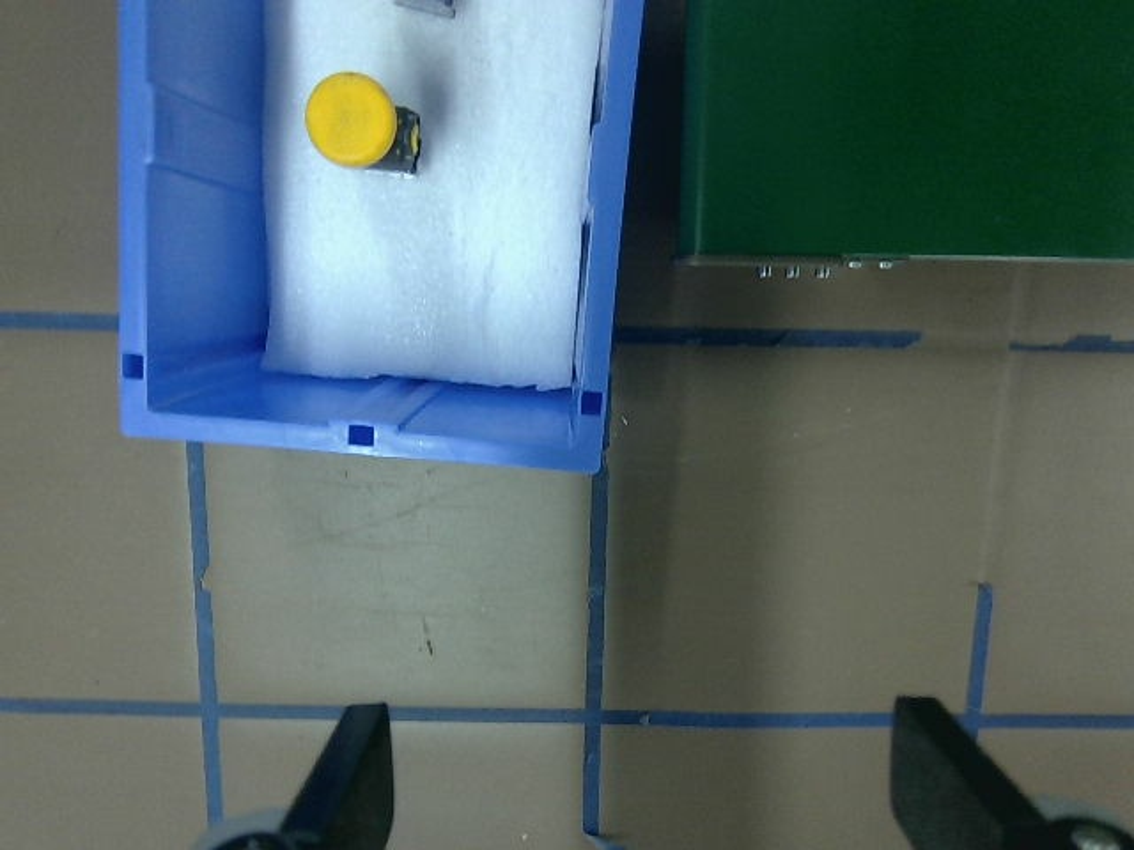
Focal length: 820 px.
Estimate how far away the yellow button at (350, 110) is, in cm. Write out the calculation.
Real size ~ 3.8 cm
Edges: (350, 73), (350, 165)
Apparent size = 165 - 73 = 92 px
Distance = focal length * real size / apparent size = 820 * 3.8 / 92 = 33.9 cm
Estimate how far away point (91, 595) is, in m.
0.48
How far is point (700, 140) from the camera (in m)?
0.39
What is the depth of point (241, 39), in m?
0.40
